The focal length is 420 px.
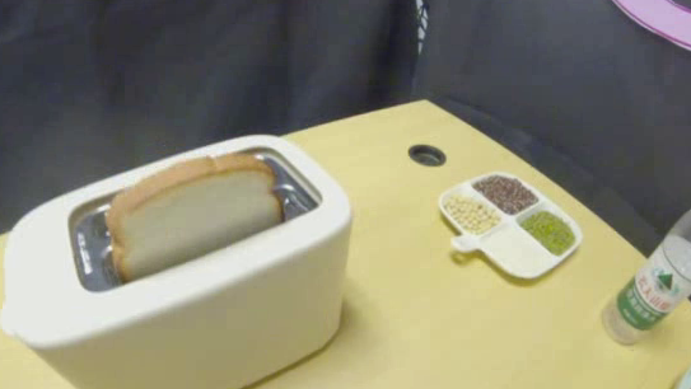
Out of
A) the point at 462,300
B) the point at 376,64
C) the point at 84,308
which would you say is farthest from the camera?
the point at 376,64

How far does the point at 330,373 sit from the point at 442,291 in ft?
0.502

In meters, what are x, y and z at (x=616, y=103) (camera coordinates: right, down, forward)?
(0.409, -0.173, 0.520)

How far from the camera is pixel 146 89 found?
0.646 meters

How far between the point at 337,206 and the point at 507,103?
1.903 feet

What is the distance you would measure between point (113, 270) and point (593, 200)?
69.6 cm

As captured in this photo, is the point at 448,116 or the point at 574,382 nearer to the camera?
the point at 574,382

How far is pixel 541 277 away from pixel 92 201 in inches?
17.61

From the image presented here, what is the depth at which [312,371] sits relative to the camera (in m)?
0.324

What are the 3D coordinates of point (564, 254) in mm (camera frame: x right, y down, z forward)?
(261, 71, 442)

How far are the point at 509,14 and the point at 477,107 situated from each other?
8.84 inches

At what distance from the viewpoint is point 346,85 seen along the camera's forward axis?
0.775 m

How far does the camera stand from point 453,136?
0.678 m

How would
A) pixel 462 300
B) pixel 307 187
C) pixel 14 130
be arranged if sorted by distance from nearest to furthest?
pixel 307 187 < pixel 462 300 < pixel 14 130

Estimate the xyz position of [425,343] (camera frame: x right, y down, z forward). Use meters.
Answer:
(0.077, 0.154, 0.356)

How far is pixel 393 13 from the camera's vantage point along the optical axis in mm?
707

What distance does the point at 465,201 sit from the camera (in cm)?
50.7

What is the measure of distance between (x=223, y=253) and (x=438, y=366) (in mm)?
239

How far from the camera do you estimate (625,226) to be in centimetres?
58.4

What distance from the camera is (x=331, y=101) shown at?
31.15 inches

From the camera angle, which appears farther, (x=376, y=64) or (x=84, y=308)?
(x=376, y=64)

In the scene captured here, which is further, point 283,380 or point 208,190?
point 283,380

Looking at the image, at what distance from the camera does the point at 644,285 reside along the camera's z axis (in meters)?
0.324
